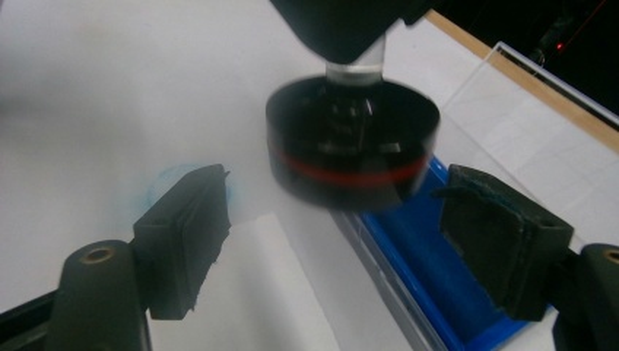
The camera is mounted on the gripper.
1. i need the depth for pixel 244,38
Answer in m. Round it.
0.33 meters
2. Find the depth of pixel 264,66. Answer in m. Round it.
0.30 meters
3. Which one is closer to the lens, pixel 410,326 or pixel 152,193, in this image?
pixel 410,326
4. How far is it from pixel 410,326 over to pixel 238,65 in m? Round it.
0.26 meters
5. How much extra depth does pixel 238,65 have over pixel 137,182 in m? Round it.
0.11 meters
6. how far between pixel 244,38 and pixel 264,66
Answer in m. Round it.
0.06 meters
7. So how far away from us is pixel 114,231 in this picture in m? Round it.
0.17 meters
